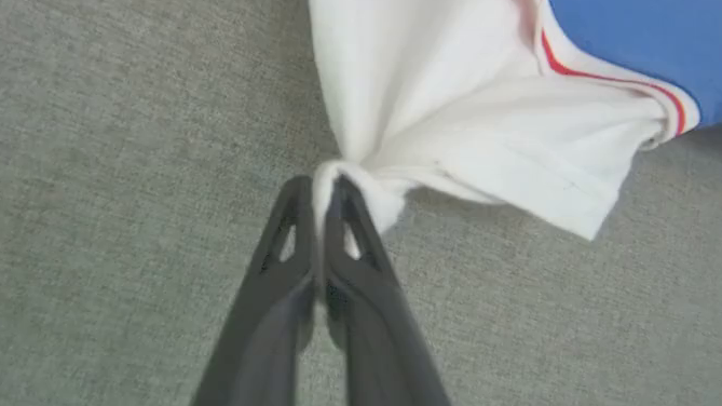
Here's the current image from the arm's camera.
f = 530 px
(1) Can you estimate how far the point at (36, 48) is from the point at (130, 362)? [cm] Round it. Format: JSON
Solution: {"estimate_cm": 9}
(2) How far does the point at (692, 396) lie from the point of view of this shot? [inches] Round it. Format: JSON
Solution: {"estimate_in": 10}
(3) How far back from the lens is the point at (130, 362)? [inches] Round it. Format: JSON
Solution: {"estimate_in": 5}
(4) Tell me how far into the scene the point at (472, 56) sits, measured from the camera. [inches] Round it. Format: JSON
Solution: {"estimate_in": 6}
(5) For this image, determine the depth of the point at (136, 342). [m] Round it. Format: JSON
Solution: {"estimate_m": 0.14}
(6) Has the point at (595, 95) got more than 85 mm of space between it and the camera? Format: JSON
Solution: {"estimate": true}
